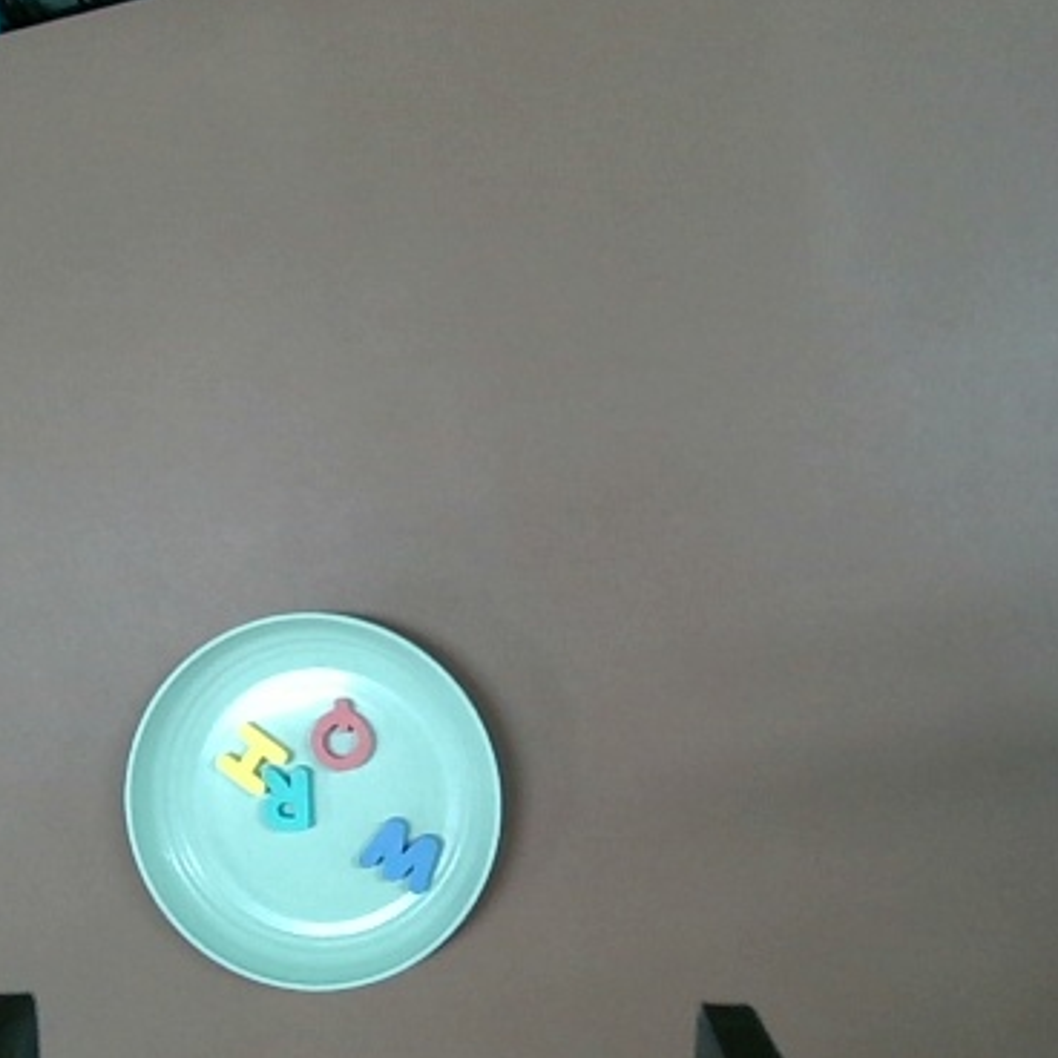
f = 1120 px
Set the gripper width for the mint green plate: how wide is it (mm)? 201 millimeters.
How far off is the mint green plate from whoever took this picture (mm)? 607 millimeters.
